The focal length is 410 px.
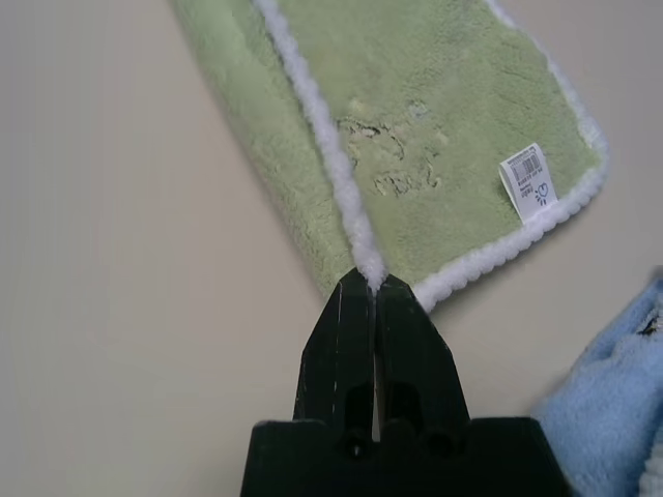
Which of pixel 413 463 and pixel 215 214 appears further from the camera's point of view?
pixel 215 214

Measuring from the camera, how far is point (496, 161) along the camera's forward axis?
17.6cm

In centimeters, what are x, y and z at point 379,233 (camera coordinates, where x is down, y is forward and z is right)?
(-0.6, 15.6, 2.1)

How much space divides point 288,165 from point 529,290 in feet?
0.415

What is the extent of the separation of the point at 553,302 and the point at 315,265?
0.384 ft

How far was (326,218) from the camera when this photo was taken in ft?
0.492

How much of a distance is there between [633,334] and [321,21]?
195mm

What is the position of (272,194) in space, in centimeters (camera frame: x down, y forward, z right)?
(-2.4, 17.5, -2.2)

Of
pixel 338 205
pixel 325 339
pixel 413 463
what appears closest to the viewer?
pixel 413 463

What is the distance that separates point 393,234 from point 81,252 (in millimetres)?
122

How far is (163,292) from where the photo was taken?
16.0cm

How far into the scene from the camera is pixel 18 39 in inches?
7.49

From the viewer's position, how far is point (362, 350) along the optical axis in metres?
0.090

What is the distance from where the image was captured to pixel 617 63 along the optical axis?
0.868 feet

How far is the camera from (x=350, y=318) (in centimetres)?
9.9

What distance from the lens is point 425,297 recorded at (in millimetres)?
144

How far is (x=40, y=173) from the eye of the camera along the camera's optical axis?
16.8 centimetres

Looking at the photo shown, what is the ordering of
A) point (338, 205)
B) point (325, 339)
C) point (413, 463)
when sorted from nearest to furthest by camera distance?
point (413, 463)
point (325, 339)
point (338, 205)

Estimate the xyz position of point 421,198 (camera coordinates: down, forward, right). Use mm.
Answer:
(-21, 164, 39)

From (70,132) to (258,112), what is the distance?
85 millimetres

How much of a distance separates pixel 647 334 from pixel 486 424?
5.77 inches

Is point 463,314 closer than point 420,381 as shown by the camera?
No

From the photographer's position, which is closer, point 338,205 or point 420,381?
point 420,381
